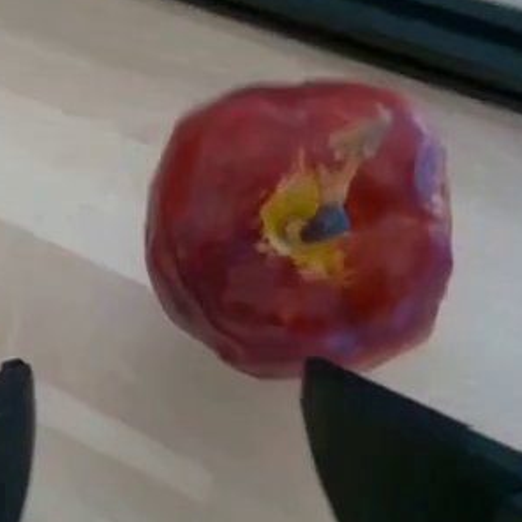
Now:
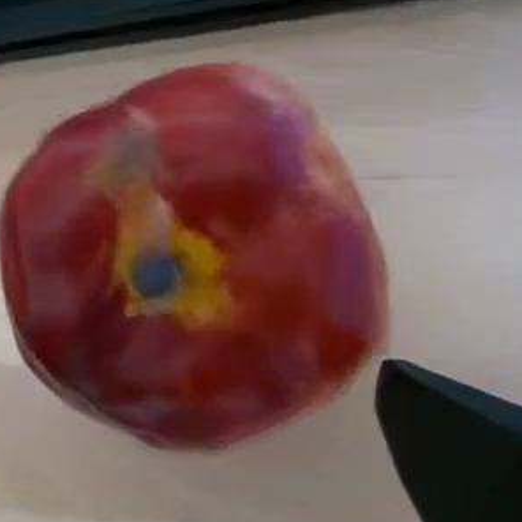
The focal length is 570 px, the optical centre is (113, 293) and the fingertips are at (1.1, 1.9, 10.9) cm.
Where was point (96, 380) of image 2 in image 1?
[214, 284]
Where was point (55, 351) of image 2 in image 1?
[191, 256]
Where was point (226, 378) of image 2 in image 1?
[319, 323]
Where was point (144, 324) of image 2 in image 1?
[266, 260]
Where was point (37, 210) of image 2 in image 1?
[227, 144]
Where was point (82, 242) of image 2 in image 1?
[250, 180]
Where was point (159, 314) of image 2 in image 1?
[281, 257]
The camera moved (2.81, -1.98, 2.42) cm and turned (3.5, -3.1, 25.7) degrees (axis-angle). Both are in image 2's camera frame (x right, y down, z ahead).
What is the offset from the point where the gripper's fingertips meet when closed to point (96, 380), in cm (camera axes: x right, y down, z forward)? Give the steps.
Same point in image 1: (214, 284)
Lens distortion: small
With the camera's turn undone = (214, 284) rotated by (-3.5, 3.1, -25.7) degrees = (239, 268)
Shift in x = 239 - 96 = 143 px
Pixels from centre = 239 - 113 = 126 px
Depth = (focal length · move right - pixels from centre · move ahead) / shift = (570 · 2.81 - 126 · 2.42) / 143 = (1601.7 - 304.92) / 143 = 1296.78 / 143 = 9.1 cm
Right of the camera = (x - centre x) · depth / focal length = (96 - 113) · 9.1 / 570 = -0.3 cm
Down from the camera = (y - centre y) · depth / focal length = (380 - 293) · 9.1 / 570 = 1.4 cm
Offset = (right, down, depth) - fingertips = (-0.3, 1.4, 9.1) - (1.1, 1.9, 10.9) = (-1.4, -0.5, -1.8) cm
Would the fingertips close on that exact spot? maybe
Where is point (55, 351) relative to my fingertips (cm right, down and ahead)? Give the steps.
Same point in image 1: (191, 256)
Lens distortion: small
With the camera's turn undone = (191, 256) rotated by (-3.5, 3.1, -25.7) degrees = (205, 252)
Shift in x = 205 - 55 = 150 px
Pixels from centre = 205 - 113 = 92 px
Depth = (focal length · move right - pixels from centre · move ahead) / shift = (570 · 2.81 - 92 · 2.42) / 150 = (1601.7 - 222.64) / 150 = 1379.06 / 150 = 9.2 cm
Right of the camera = (x - centre x) · depth / focal length = (55 - 113) · 9.2 / 570 = -0.9 cm
Down from the camera = (y - centre y) · depth / focal length = (351 - 293) · 9.2 / 570 = 0.9 cm
Offset = (right, down, depth) - fingertips = (-0.9, 0.9, 9.2) - (1.1, 1.9, 10.9) = (-2.0, -1.0, -1.7) cm
Would the fingertips close on that exact spot? maybe
